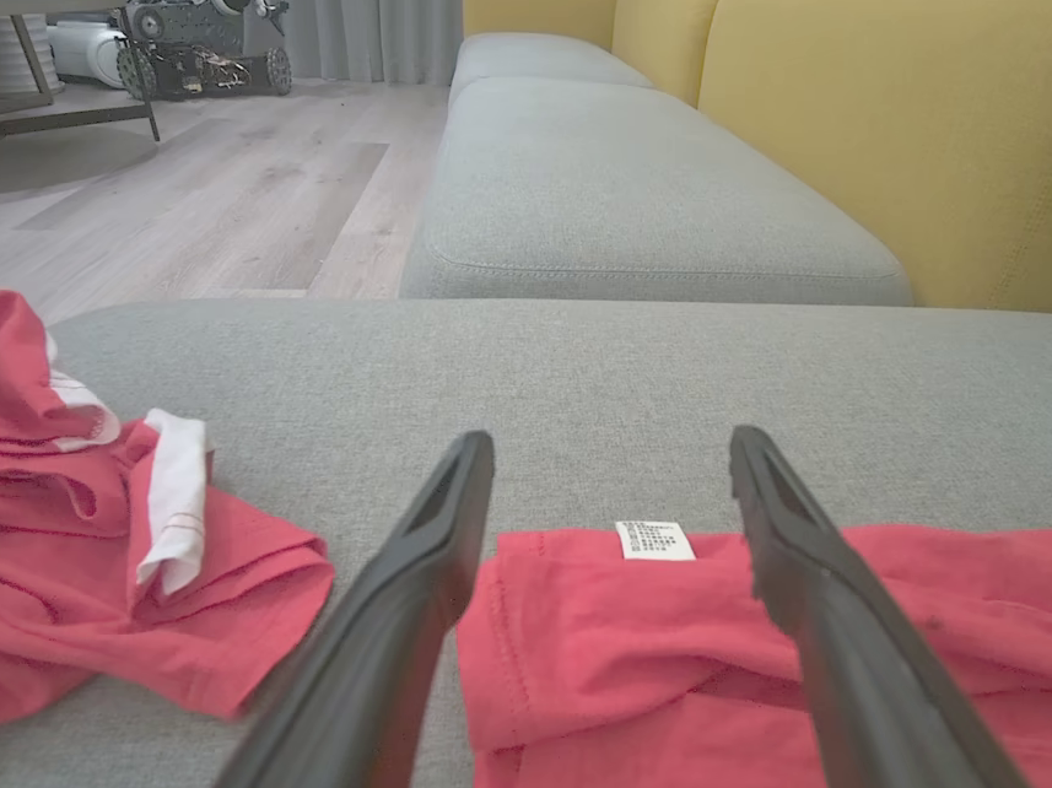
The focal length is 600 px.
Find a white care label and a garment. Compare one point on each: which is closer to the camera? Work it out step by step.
White care label: pixel (653, 539), depth: about 22.3 cm
Garment: pixel (43, 557), depth: about 18.3 cm
Compare the depths: 18.3 < 22.3
Closer to the camera: garment
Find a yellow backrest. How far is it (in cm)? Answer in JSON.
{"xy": [1035, 91], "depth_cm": 56.3}
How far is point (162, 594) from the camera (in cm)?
18.7
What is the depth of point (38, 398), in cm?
20.3
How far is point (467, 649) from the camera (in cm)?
17.2
